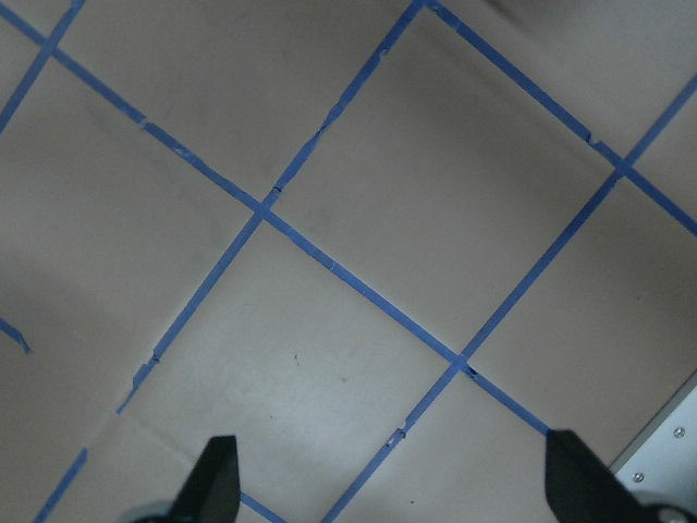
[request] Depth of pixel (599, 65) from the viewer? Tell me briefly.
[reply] Depth: 45.3 cm.
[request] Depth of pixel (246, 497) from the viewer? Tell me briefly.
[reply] Depth: 51.6 cm.
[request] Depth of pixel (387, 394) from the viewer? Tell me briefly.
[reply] Depth: 50.0 cm.
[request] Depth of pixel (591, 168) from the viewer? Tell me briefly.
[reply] Depth: 46.7 cm.
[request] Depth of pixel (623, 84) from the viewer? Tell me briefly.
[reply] Depth: 45.6 cm.
